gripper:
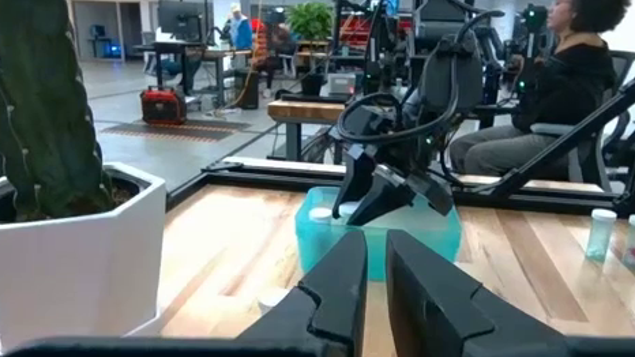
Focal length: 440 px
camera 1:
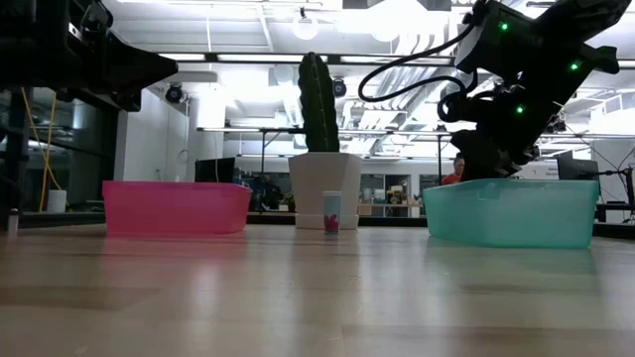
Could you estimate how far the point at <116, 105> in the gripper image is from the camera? 5.272 m
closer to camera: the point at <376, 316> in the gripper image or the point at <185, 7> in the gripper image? The point at <376, 316> in the gripper image
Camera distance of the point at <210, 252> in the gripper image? 0.559 m
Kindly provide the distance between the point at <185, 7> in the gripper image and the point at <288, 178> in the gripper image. 4.787 m
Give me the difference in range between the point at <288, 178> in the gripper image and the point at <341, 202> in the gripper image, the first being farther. 0.283 m
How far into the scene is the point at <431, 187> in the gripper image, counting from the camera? 0.480 m
